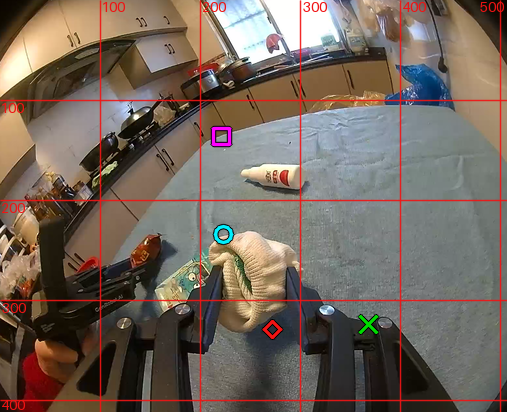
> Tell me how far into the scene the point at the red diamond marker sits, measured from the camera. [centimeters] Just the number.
12.9
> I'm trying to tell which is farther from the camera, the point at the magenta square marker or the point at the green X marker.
point at the magenta square marker
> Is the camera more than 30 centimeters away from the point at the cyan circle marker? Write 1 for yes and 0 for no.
0
